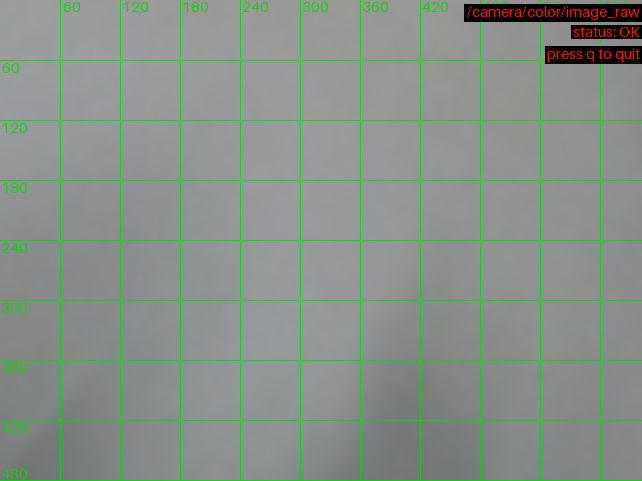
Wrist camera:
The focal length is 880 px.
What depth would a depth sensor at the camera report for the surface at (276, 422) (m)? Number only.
0.142
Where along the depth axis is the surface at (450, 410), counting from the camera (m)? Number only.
0.151
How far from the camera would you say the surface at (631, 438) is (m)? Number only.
0.157
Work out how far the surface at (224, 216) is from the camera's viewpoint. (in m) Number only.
0.161
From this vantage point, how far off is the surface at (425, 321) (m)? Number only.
0.159
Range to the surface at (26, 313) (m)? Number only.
0.140
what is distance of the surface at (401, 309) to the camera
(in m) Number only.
0.159
